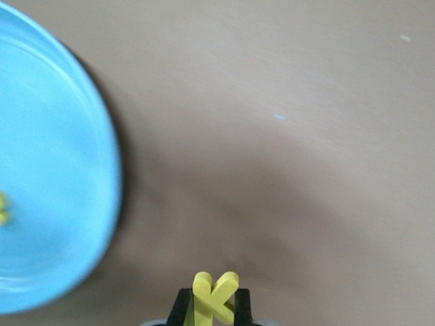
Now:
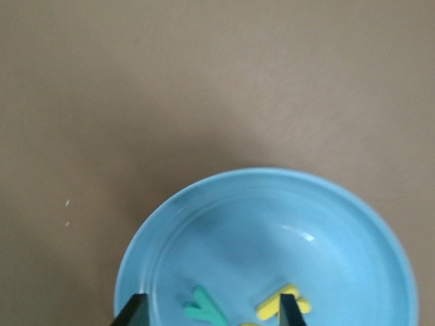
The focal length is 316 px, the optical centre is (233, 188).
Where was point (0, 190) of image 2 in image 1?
out of view
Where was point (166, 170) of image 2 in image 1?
out of view
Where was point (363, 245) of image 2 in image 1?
[55, 71]
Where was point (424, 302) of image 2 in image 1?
[156, 129]
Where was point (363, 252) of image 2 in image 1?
[59, 80]
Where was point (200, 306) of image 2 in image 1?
out of view
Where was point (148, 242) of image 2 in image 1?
out of view
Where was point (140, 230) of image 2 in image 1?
out of view
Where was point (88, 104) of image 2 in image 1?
out of view
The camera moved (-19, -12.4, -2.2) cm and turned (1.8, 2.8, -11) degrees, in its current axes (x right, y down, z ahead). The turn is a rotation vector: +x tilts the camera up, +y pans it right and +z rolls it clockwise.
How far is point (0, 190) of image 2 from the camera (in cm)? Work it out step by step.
Same point in image 1: out of view, so can't triangulate
Estimated depth ≈ 23.1 cm
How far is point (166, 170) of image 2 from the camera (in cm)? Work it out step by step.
Same point in image 1: out of view, so can't triangulate
Estimated depth ≈ 22.2 cm
